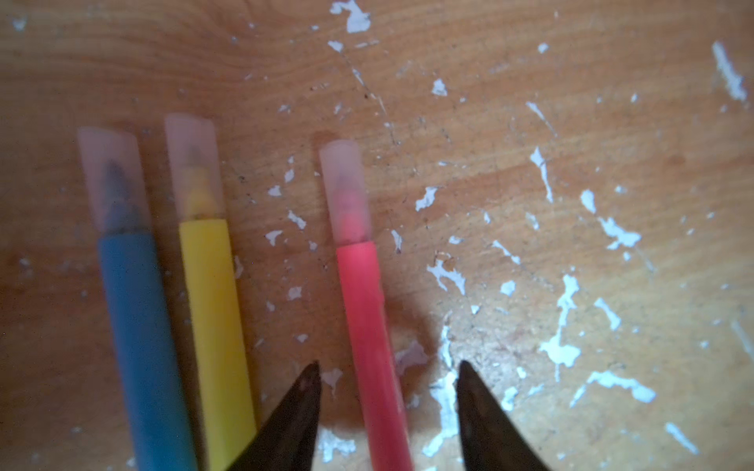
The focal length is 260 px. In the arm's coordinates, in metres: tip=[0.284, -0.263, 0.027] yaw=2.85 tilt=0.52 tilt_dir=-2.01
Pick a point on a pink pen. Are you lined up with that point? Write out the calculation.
Pink pen: at (383, 409)
Going straight down, the gripper lands at: (380, 373)
Gap right in the image: about 0.001 m
Gap up in the image: about -0.012 m
Image right, in the arm's axes = (cos(yaw), sin(yaw)) = (cos(2.85), sin(2.85)) = (-0.958, 0.287)
Image up, in the arm's axes = (-sin(yaw), cos(yaw)) = (-0.287, -0.958)
Move = gap right * image right + gap up * image up = 0.001 * (-0.958, 0.287) + (-0.012) * (-0.287, -0.958) = (0.002, 0.012) m
Target = tip + move = (0.284, -0.263) + (0.002, 0.012) = (0.286, -0.251) m
Length of the move = sqrt(0.002^2 + 0.012^2) = 0.012 m
Lined up (within 0.02 m)? 0.012 < 0.02, so yes
